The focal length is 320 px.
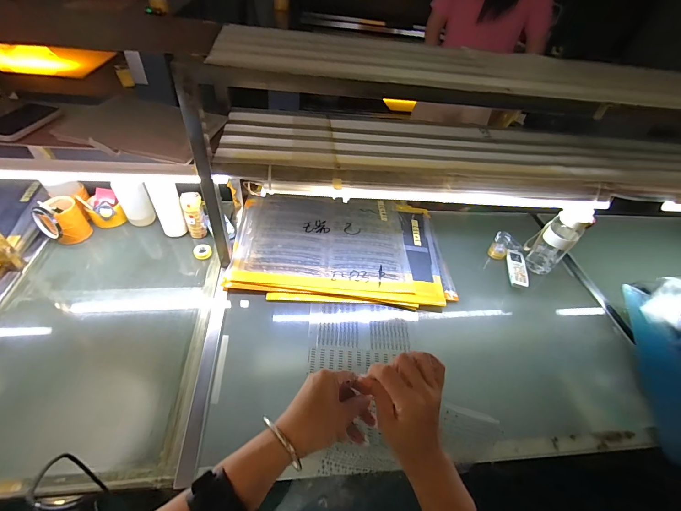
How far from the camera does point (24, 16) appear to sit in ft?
4.38

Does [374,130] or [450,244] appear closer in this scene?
[374,130]

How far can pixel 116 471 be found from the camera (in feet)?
1.80

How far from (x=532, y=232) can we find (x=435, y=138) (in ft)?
1.32

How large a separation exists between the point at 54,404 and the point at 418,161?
0.92 meters

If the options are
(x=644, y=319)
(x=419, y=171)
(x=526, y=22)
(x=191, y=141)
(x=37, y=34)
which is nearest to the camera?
(x=191, y=141)

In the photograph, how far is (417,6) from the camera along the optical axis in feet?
6.68

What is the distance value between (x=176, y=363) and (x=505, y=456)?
2.362ft

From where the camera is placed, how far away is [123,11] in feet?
5.00

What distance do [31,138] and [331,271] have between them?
72.3cm

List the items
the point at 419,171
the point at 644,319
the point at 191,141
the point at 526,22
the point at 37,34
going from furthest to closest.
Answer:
the point at 37,34 → the point at 526,22 → the point at 644,319 → the point at 419,171 → the point at 191,141

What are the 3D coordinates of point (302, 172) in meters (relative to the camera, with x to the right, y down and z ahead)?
(-0.083, -0.181, 0.695)

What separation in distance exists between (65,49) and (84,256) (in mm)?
1276

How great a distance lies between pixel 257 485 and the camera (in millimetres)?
302

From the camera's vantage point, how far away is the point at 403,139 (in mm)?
854

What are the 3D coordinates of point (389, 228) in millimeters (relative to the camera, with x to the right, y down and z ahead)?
(161, -88, 1039)

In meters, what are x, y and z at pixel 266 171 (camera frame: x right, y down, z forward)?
(-0.160, -0.182, 0.690)

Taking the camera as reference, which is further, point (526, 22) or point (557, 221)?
point (526, 22)

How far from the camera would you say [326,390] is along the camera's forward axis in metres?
0.36

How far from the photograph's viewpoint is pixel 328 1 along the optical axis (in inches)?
75.82

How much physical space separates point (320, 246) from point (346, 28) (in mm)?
1843

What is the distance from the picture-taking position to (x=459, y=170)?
72.8 centimetres

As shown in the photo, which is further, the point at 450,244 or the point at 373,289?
the point at 450,244
